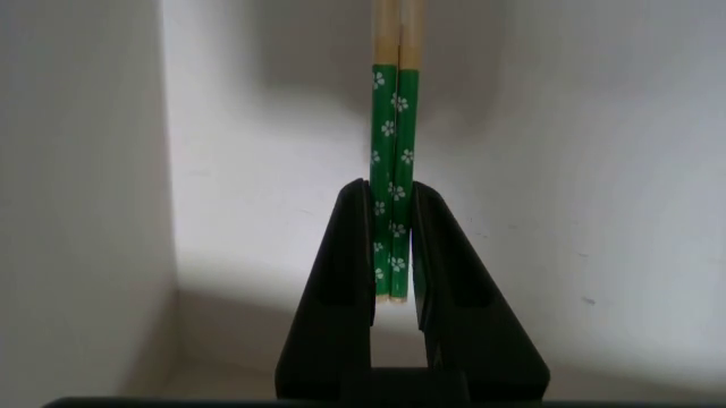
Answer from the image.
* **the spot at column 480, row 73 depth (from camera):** 135 mm
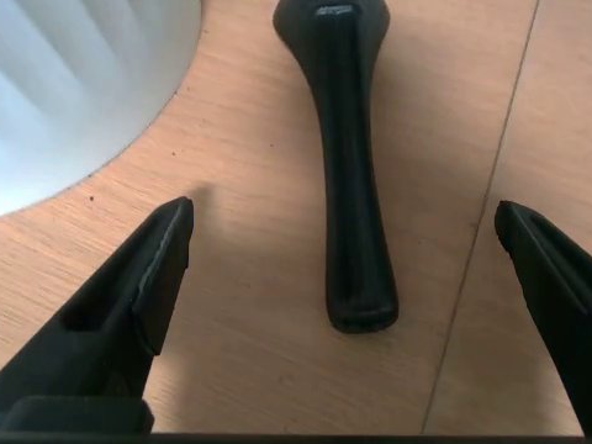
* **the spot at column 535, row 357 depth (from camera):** 134 mm
